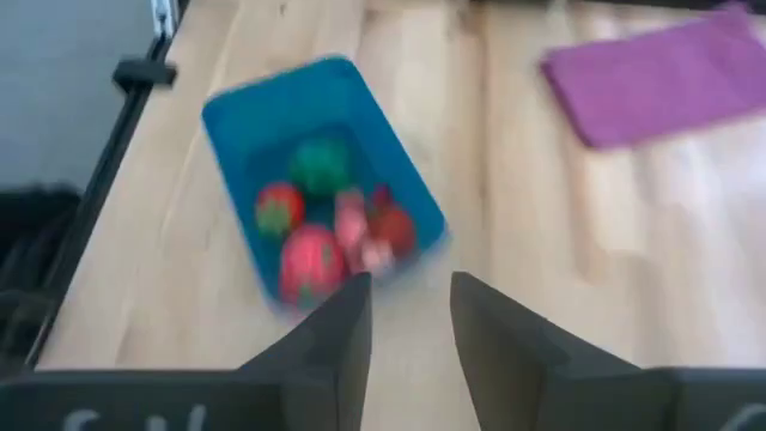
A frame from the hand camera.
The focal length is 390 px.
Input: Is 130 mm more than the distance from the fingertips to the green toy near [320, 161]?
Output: No.
